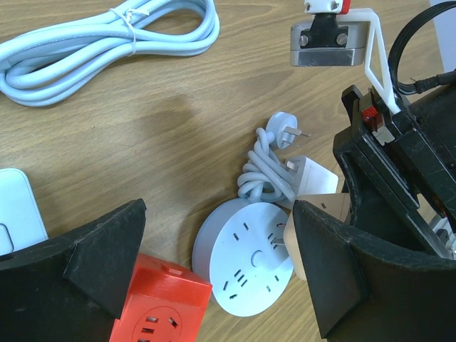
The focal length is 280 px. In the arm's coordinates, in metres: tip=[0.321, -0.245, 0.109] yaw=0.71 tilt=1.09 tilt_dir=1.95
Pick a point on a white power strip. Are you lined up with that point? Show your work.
White power strip: pixel (241, 256)
Where the gripper would land if it went straight down: (161, 205)
Gap right in the picture ≈ 0.061 m
Gap up in the picture ≈ -0.043 m
Picture right, in the arm's axes = (cos(yaw), sin(yaw)) = (cos(0.71), sin(0.71)) = (0.758, 0.652)
Picture up, in the arm's axes = (-sin(yaw), cos(yaw)) = (-0.652, 0.758)
Move = gap right × picture right + gap up × picture up = 0.061 × (0.758, 0.652) + (-0.043) × (-0.652, 0.758) = (0.074, 0.007) m
Target = tip + move = (0.321, -0.245) + (0.074, 0.007) = (0.395, -0.238) m
Length of the move = √(0.074² + 0.007²) = 0.074 m
Lined up (within 0.02 m)? 0.074 ≥ 0.02, so no
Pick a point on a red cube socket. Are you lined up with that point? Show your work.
Red cube socket: pixel (167, 301)
Where the gripper would land if it went straight down: (161, 205)
Gap right in the picture ≈ -0.014 m (measured parallel to the ground, though from here the point appears right of the landing spot)
Gap up in the picture ≈ -0.058 m
Picture right, in the arm's axes = (cos(yaw), sin(yaw)) = (cos(0.71), sin(0.71)) = (0.758, 0.652)
Picture up, in the arm's axes = (-sin(yaw), cos(yaw)) = (-0.652, 0.758)
Move = gap right × picture right + gap up × picture up = -0.014 × (0.758, 0.652) + (-0.058) × (-0.652, 0.758) = (0.027, -0.053) m
Target = tip + move = (0.321, -0.245) + (0.027, -0.053) = (0.348, -0.298) m
Length of the move = √(0.027² + (-0.053)²) = 0.059 m
Lined up (within 0.02 m)? 0.059 ≥ 0.02, so no
